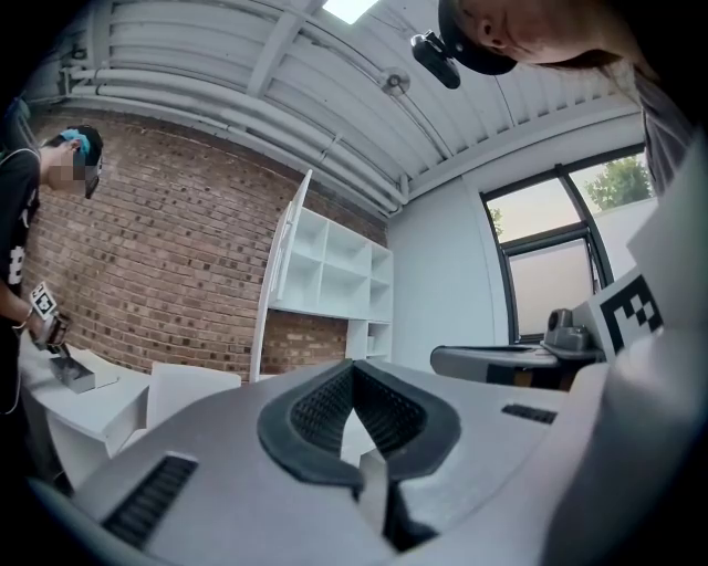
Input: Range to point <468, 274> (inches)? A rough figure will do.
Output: About 50in
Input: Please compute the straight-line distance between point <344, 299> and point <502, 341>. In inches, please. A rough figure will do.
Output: About 51in
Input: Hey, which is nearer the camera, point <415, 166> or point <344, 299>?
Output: Point <344, 299>
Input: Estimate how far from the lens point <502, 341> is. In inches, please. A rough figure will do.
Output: About 37in
